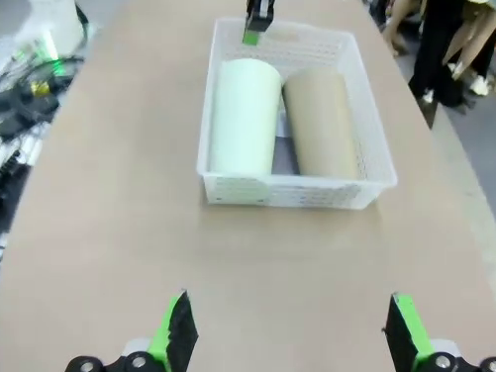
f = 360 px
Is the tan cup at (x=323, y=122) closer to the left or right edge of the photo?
Right.
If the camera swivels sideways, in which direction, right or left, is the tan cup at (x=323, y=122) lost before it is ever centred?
Left.
